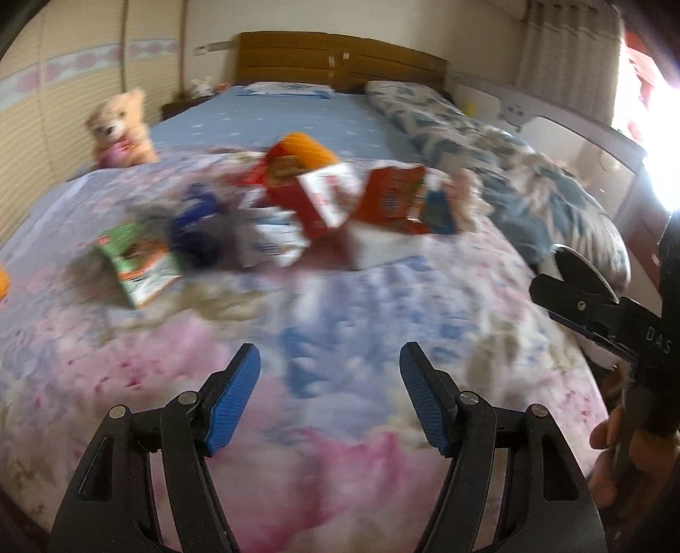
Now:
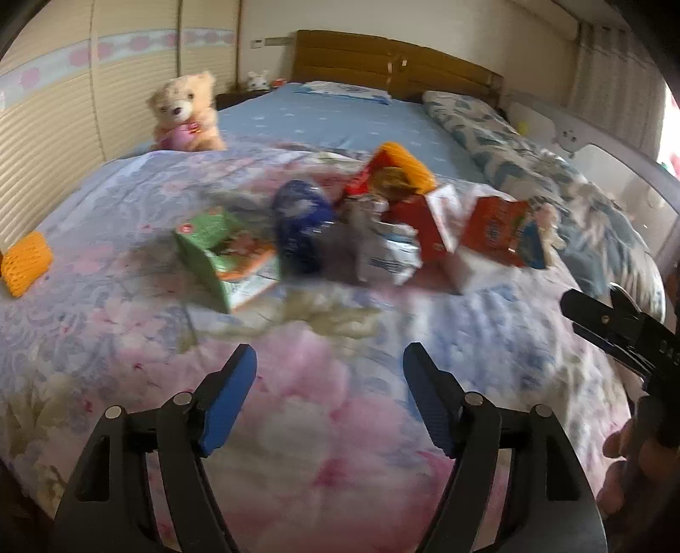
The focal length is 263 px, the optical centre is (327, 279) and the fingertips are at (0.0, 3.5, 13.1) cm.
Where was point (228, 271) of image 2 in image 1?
[129, 272]
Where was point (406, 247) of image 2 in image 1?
[282, 229]
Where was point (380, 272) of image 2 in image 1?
[264, 257]
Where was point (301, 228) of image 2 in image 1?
[182, 225]
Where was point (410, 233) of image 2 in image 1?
[285, 214]
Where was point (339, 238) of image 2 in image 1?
[225, 230]
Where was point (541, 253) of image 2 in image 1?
[448, 218]
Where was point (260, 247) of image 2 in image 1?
[156, 247]
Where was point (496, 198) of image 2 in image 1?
[390, 168]
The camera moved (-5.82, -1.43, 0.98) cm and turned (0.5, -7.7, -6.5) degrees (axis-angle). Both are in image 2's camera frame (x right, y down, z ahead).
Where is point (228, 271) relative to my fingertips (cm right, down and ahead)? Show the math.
Same point in image 1: (129, 272)
Lens distortion: too large to triangulate
Depth: about 16.4 cm
Right of the camera: about -6.5 cm
Down from the camera: about -0.5 cm
Offset = (right, down, depth) - fingertips = (-6.5, -0.5, 16.4) - (0.0, 3.5, 13.1) = (-6.5, -4.0, 3.3) cm
Between the fingers? no
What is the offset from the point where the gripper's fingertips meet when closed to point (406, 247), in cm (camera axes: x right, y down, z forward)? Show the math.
Same point in image 1: (282, 229)
Lens distortion: small
With the camera's turn undone = (282, 229) rotated by (-0.5, 7.7, 6.5) degrees = (323, 229)
Shift in x = 323 - 406 = -83 px
Pixels from centre = 323 - 327 = -4 px
Depth = (focal length * move right - pixels from centre * move ahead) / shift = (263 * (-5.82) - (-4) * 0.98) / (-83) = (-1530.66 - (-3.92)) / (-83) = -1526.74 / (-83) = 18.4 cm
Right of the camera: about 5.7 cm
Down from the camera: about -2.3 cm
Offset = (right, down, depth) - fingertips = (5.7, -2.3, 18.4) - (0.0, 3.5, 13.1) = (5.7, -5.8, 5.3) cm
Between the fingers? no
